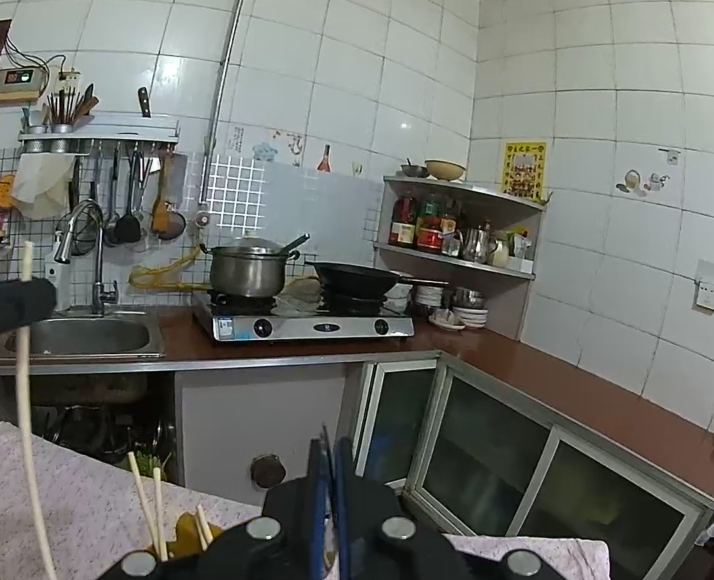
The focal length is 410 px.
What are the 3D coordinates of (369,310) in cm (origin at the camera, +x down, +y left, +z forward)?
(7.2, -4.3, 142.4)

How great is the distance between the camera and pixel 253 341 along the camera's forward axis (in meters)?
1.15

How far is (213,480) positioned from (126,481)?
0.72 metres

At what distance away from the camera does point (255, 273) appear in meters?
1.20

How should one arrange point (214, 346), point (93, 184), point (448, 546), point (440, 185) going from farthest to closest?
point (440, 185) > point (93, 184) > point (214, 346) > point (448, 546)

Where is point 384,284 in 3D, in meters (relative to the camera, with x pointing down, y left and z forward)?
(-0.021, -0.097, 1.436)

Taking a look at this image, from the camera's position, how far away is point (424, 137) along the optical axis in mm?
1934

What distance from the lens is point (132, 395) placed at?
38.40 inches

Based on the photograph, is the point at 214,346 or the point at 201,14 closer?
the point at 214,346

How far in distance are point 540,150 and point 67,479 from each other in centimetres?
205.6

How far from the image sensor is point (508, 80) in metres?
1.85

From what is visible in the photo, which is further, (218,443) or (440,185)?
(440,185)

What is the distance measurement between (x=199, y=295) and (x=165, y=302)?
0.21m

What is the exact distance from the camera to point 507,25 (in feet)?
5.93

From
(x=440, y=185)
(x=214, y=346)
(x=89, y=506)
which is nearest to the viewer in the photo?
(x=89, y=506)

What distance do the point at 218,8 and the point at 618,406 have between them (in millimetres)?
2078

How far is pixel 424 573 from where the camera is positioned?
0.194 ft

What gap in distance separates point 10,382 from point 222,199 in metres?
1.00

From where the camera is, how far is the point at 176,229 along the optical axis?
4.467 feet

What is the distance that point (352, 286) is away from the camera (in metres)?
1.41

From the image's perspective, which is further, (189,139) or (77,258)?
(189,139)

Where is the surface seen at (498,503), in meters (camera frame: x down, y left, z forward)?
(0.706, -0.498, 1.176)

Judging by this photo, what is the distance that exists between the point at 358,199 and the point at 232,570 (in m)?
1.82
